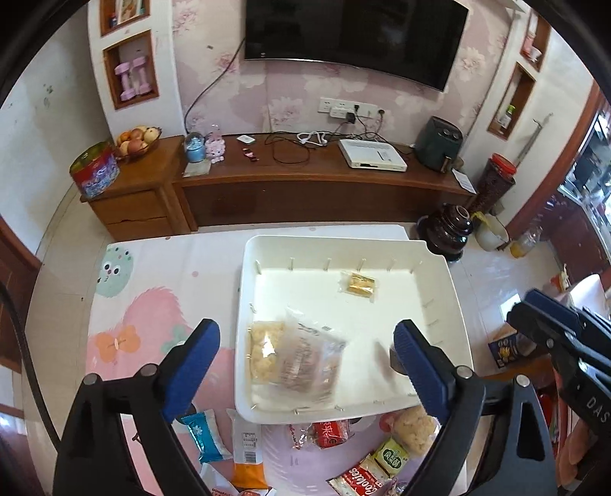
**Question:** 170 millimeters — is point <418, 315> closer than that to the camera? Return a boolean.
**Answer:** False

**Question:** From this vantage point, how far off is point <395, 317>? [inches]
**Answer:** 14 inches

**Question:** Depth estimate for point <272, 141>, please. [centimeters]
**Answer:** 115 centimeters

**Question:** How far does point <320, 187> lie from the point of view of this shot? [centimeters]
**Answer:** 110 centimeters

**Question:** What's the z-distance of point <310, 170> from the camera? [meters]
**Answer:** 1.03 meters

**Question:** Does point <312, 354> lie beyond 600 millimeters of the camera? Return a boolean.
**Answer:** False

